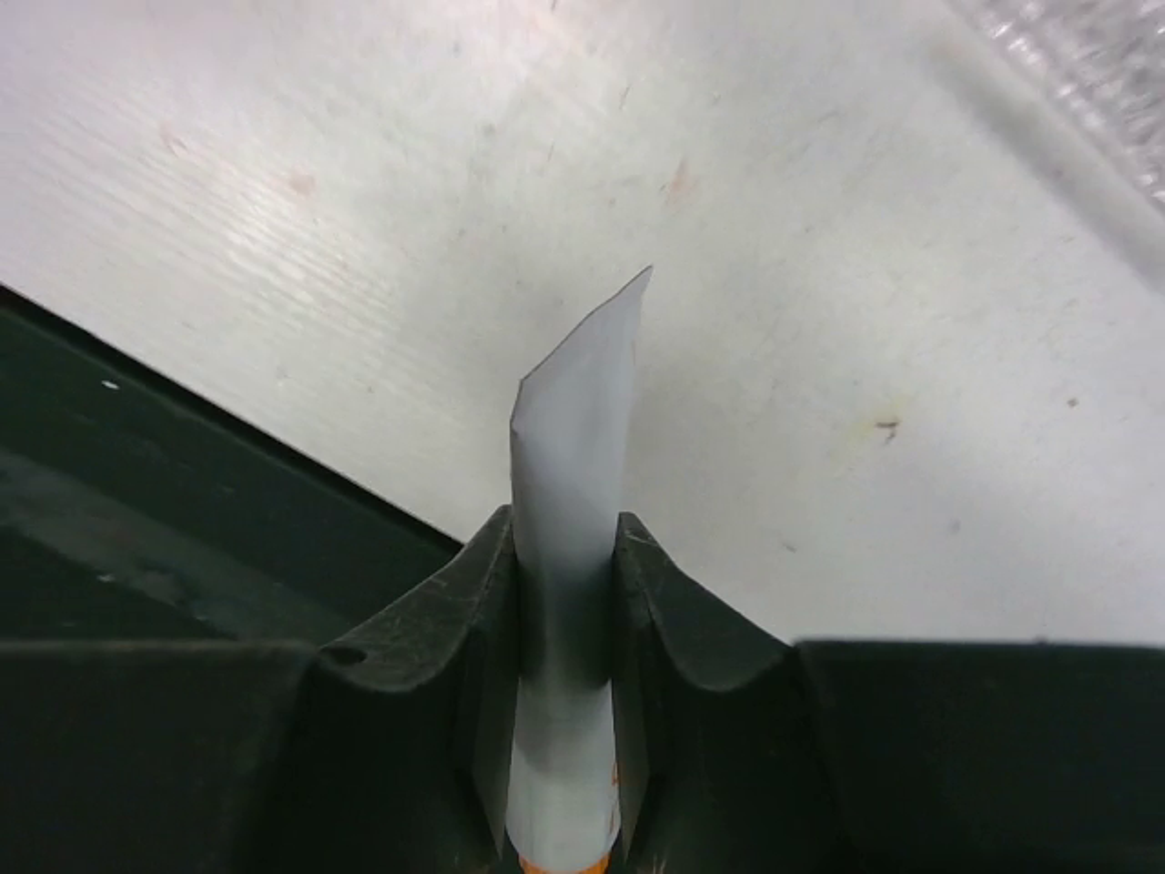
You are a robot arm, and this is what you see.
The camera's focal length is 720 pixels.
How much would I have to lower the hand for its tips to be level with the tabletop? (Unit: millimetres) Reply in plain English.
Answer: The drop is 71 millimeters.
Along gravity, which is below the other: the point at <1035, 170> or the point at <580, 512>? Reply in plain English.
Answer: The point at <1035, 170> is lower.
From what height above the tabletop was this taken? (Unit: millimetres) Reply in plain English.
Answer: The camera is at 204 millimeters.
